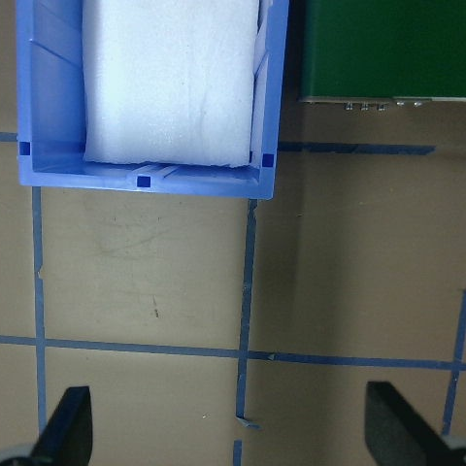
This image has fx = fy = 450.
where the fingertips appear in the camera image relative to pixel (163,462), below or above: above
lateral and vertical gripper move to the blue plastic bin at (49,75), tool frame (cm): left 13 / up 16
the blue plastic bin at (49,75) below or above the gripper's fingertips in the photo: above
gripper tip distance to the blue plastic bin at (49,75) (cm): 31
